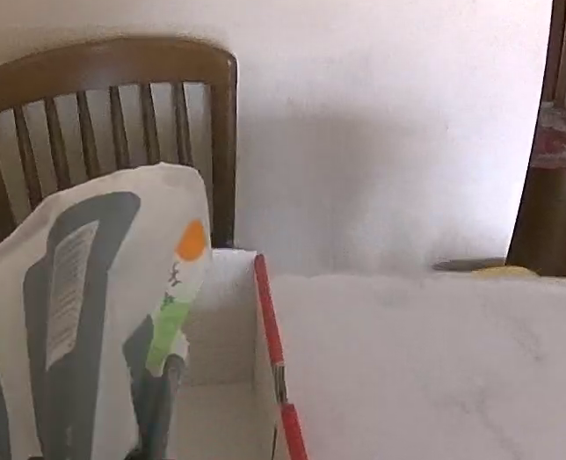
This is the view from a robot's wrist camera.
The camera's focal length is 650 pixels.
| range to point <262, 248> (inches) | 51.4 |
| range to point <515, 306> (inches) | 20.9 |
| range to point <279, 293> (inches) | 20.6 |
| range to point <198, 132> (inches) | 43.8 |
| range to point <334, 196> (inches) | 49.9 |
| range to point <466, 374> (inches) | 18.1 |
